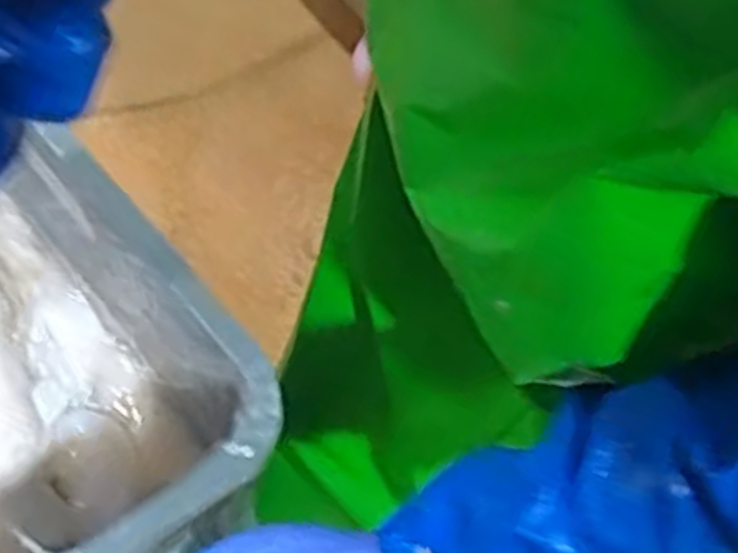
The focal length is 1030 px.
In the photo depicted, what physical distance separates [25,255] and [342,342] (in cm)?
25.6

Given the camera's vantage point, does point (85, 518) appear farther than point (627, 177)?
Yes

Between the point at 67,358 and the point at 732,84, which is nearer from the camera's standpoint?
the point at 732,84

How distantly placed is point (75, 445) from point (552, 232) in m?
0.420

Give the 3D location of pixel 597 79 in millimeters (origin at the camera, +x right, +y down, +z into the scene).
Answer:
(66, -58, 330)

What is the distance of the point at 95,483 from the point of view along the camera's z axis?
68.4cm

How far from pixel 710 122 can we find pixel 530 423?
359 millimetres

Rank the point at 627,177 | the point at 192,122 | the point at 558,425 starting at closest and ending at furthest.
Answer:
1. the point at 627,177
2. the point at 558,425
3. the point at 192,122

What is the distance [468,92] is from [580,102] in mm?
51

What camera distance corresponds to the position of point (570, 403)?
46.2 centimetres

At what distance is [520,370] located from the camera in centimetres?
49.1

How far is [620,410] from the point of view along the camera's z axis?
1.429 ft

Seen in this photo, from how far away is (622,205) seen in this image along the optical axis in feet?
1.227

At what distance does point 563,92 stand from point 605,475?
0.519 feet

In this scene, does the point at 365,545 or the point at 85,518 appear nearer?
the point at 365,545

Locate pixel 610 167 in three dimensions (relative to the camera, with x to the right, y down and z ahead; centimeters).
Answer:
(7.4, -3.4, 35.0)

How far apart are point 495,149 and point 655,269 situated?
0.246ft

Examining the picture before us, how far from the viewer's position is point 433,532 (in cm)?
45.2

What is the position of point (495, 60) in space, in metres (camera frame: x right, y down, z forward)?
(0.040, -0.071, 0.361)

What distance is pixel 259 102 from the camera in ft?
5.549

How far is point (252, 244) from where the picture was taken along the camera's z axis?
1.595 m

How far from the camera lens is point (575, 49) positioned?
328mm

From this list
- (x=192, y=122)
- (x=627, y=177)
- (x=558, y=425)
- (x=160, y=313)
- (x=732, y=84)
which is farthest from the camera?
(x=192, y=122)
